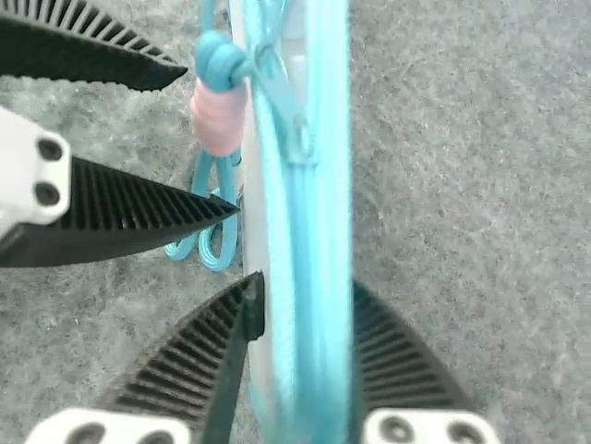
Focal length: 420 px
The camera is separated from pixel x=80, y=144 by 21 centimetres.
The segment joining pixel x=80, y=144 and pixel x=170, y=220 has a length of 13 centimetres.
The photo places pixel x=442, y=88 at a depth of 26 centimetres.
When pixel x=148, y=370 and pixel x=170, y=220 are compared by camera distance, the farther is pixel x=170, y=220.
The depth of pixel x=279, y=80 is 10 centimetres.
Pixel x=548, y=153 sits 27 centimetres from the camera.
